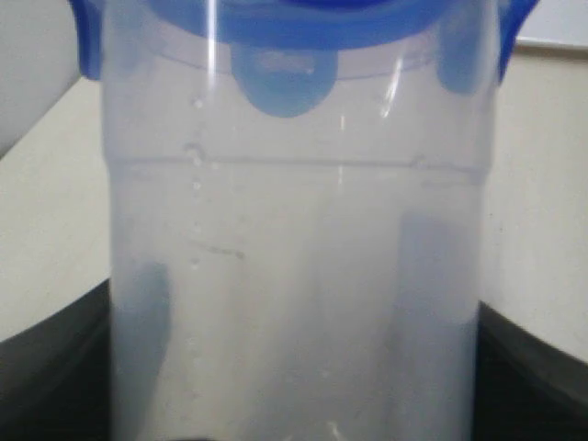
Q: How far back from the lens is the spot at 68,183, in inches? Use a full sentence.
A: The estimated depth of the spot at 68,183 from the camera is 12.8 in.
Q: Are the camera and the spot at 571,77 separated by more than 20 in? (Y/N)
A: N.
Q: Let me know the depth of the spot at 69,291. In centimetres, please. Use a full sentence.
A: From the viewpoint of this photo, the spot at 69,291 is 24.9 cm away.
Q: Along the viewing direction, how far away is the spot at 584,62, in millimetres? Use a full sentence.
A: The spot at 584,62 has a depth from the camera of 252 mm.
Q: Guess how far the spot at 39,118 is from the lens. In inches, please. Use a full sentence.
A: The distance from the camera to the spot at 39,118 is 16.1 in.
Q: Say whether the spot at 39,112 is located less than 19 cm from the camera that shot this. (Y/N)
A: N.
